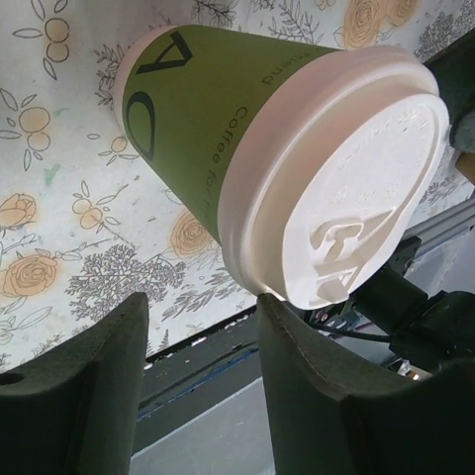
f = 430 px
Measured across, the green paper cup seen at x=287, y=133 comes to 107 mm.
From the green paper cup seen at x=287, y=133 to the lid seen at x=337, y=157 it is 15 mm.
